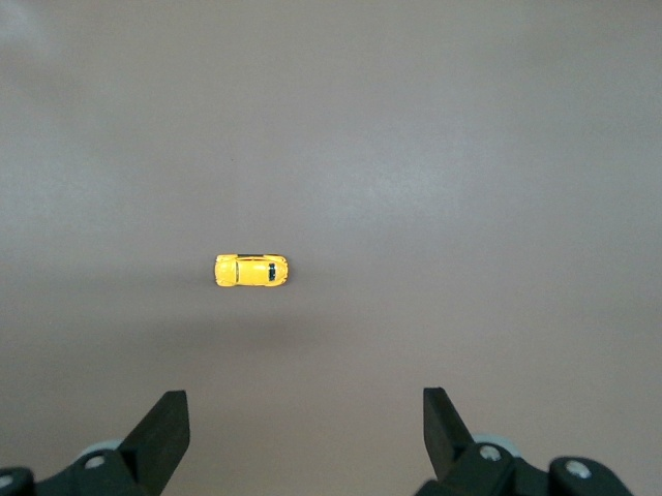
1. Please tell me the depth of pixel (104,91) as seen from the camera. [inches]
22.9 inches.
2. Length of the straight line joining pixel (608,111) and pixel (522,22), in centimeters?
18.3 centimeters.
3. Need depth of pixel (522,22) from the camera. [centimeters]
57.8 centimeters.
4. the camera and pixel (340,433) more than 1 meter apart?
Nope.
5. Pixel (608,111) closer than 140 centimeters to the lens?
Yep.
